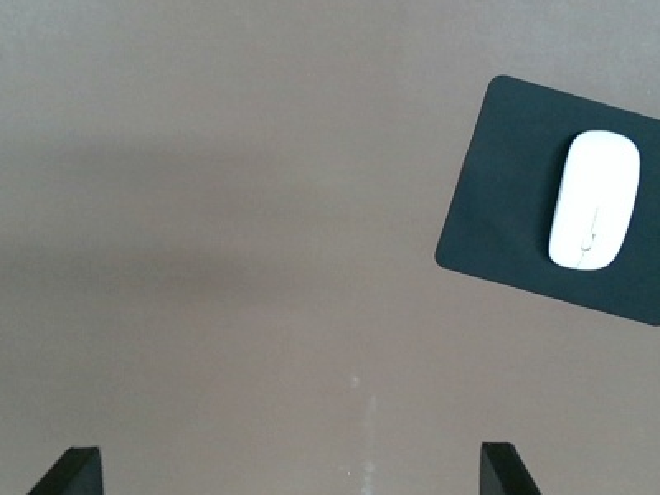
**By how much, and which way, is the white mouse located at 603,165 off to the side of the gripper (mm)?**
Something like 215 mm to the right.

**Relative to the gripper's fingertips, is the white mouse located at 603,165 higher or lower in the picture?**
In the picture, the white mouse located at 603,165 appears higher than the gripper's fingertips.

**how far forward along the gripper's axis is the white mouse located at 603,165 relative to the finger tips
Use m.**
It's 0.333 m.

